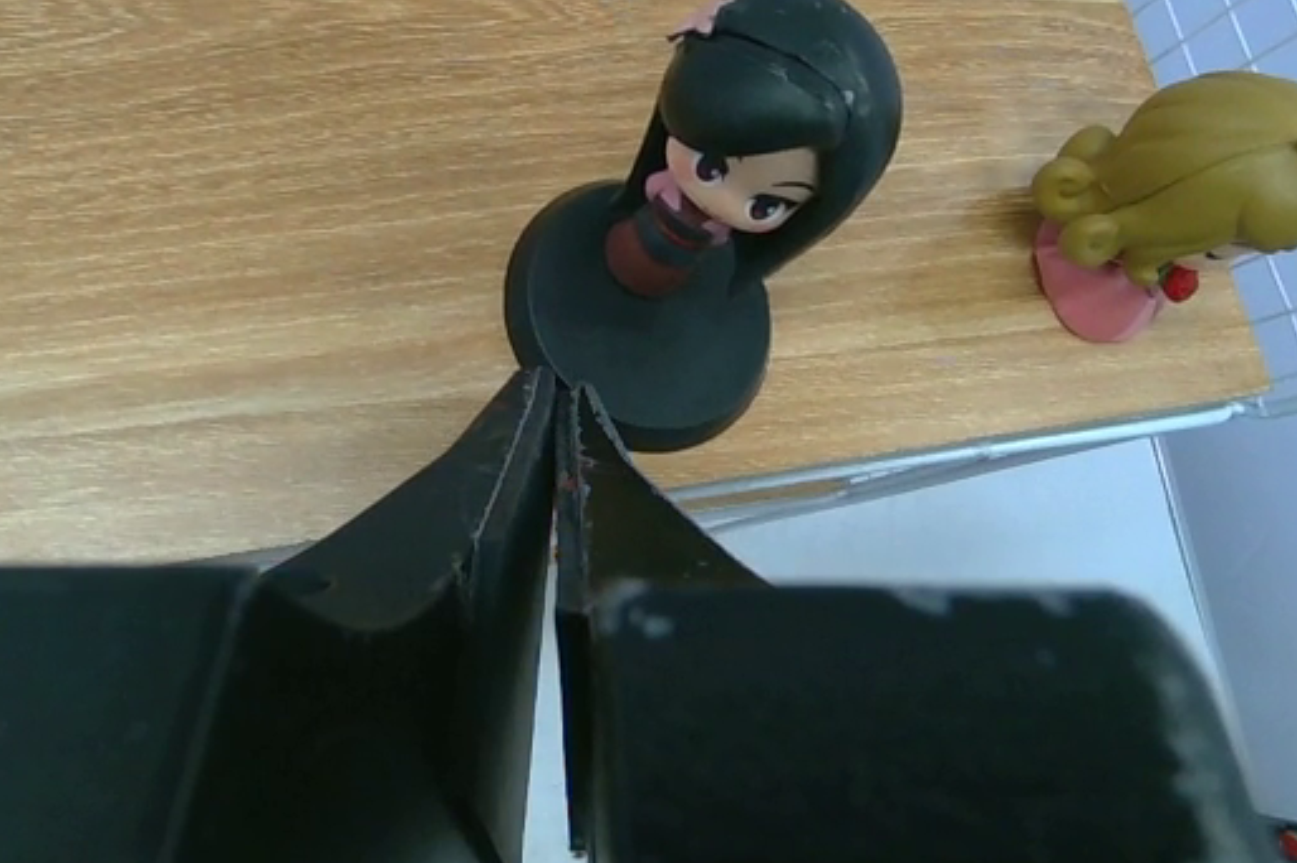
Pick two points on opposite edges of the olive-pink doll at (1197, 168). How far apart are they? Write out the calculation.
Real size: about 3.1 cm
Endpoints: (1158, 91), (1241, 255)
Apparent size = sqrt((1241 - 1158)^2 + (255 - 91)^2) = 184 px
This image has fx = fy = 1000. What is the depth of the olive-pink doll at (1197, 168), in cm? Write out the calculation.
Distance = focal length * real size / apparent size = 1000 * 3.1 / 184 = 16.8 cm
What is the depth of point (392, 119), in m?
0.16
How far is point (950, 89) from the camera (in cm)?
20.6
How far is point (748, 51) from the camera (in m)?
0.12
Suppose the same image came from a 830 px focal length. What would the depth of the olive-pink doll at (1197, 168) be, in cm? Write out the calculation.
Distance = focal length * real size / apparent size = 830 * 3.1 / 184 = 14.0 cm
